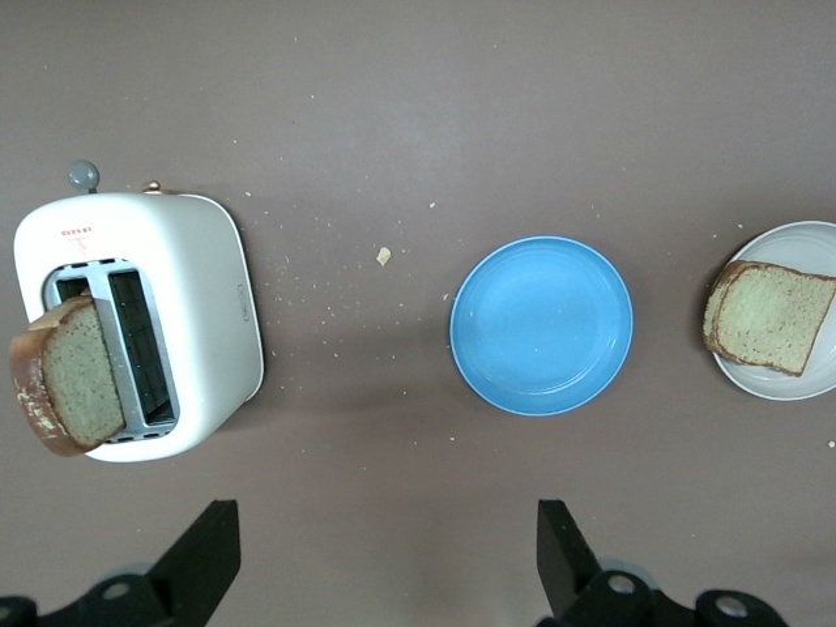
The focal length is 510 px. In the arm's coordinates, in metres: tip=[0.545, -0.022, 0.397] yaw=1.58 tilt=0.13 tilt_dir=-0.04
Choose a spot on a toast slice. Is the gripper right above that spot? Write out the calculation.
Toast slice: pixel (62, 372)
Where the gripper would land: (414, 295)
Gap right in the image ≈ -0.244 m
Gap up in the image ≈ -0.013 m
Image right, in the arm's axes = (cos(yaw), sin(yaw)) = (cos(1.58), sin(1.58)) = (-0.009, 1.000)
Image up, in the arm's axes = (-sin(yaw), cos(yaw)) = (-1.000, -0.009)
Move = gap right * image right + gap up * image up = -0.244 * (-0.009, 1.000) + (-0.013) * (-1.000, -0.009) = (0.015, -0.244) m
Goal = tip + move = (0.545, -0.022) + (0.015, -0.244) = (0.560, -0.266) m
Length of the move = sqrt(0.015^2 + (-0.244)^2) = 0.244 m
Lined up (within 0.02 m)? 0.244 >= 0.02, so no
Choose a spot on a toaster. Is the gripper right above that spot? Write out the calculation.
Toaster: pixel (158, 257)
Where the gripper would land: (414, 295)
Gap right in the image ≈ -0.195 m
Gap up in the image ≈ 0.062 m
Image right, in the arm's axes = (cos(yaw), sin(yaw)) = (cos(1.58), sin(1.58)) = (-0.009, 1.000)
Image up, in the arm's axes = (-sin(yaw), cos(yaw)) = (-1.000, -0.009)
Move = gap right * image right + gap up * image up = -0.195 * (-0.009, 1.000) + 0.062 * (-1.000, -0.009) = (-0.060, -0.196) m
Goal = tip + move = (0.545, -0.022) + (-0.060, -0.196) = (0.485, -0.218) m
Length of the move = sqrt((-0.060)^2 + (-0.196)^2) = 0.205 m
Lined up (within 0.02 m)? 0.205 >= 0.02, so no
